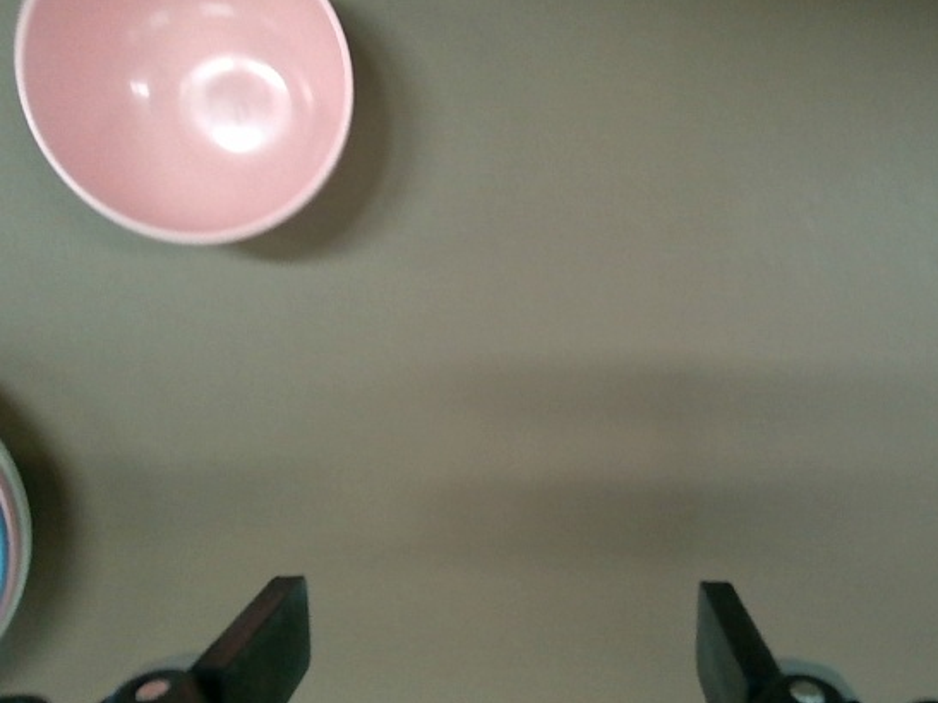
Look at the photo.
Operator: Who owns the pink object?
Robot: Can't tell from the photo
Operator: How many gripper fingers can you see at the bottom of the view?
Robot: There are two gripper fingers in view.
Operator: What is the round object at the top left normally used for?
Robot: Holding food
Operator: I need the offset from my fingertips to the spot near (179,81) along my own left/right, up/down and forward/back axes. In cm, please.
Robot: 17 centimetres to the left, 17 centimetres up, 17 centimetres forward
